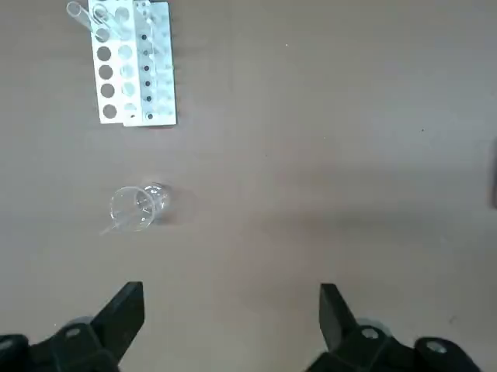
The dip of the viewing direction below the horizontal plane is 83 deg.
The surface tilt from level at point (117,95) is 3 deg.
